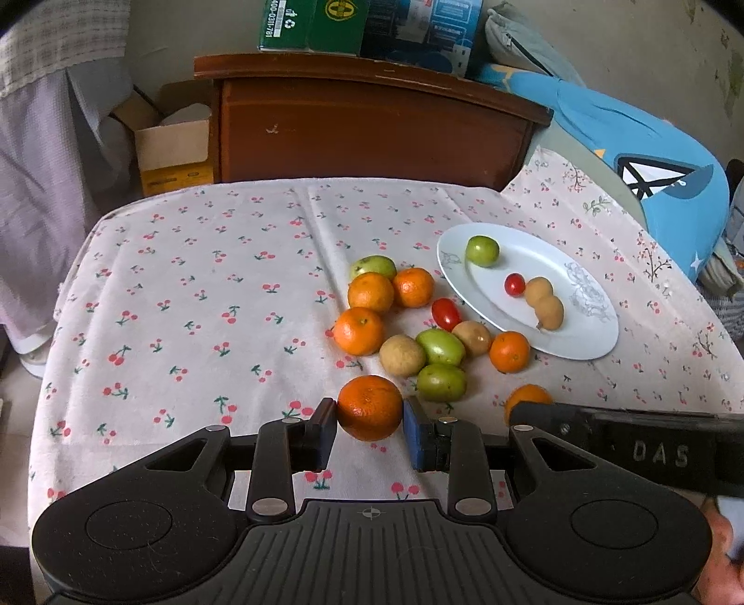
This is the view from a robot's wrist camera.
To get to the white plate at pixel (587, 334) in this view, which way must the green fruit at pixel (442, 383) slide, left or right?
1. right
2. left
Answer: 1
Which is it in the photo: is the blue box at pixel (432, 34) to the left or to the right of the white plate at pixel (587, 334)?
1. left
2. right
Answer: 1
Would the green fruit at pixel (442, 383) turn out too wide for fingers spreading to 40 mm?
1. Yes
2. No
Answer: 2
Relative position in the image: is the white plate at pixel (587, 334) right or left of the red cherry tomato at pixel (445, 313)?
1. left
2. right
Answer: 2
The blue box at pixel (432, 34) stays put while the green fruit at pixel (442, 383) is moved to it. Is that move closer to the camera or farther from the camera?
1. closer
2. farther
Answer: 2
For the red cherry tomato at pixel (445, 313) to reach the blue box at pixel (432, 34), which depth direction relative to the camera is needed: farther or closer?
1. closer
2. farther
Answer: 2
